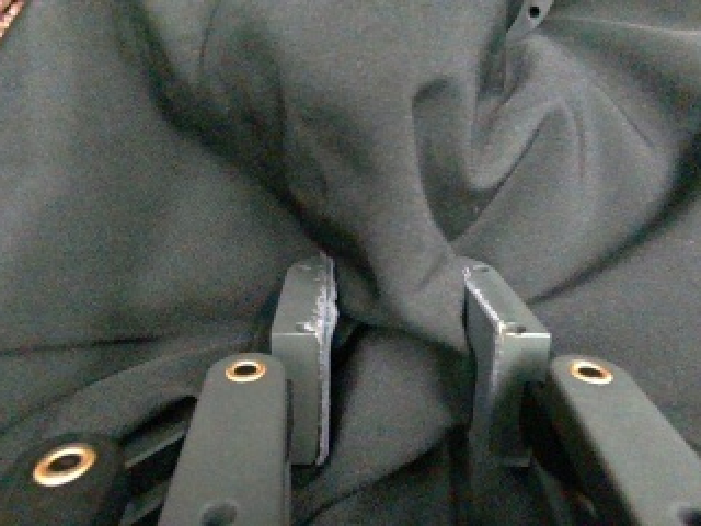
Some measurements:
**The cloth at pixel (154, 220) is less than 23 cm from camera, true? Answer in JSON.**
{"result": true}

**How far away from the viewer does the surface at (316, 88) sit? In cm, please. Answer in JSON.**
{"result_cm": 8.8}

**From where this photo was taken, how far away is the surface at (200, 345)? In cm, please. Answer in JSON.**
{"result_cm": 9.6}

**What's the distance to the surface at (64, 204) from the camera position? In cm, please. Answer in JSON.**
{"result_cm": 9.4}

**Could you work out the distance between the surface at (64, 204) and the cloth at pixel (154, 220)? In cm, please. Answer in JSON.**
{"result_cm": 1.7}

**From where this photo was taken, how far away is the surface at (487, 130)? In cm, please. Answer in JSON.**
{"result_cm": 10.1}

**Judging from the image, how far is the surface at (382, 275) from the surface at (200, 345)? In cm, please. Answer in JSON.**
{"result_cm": 4.0}

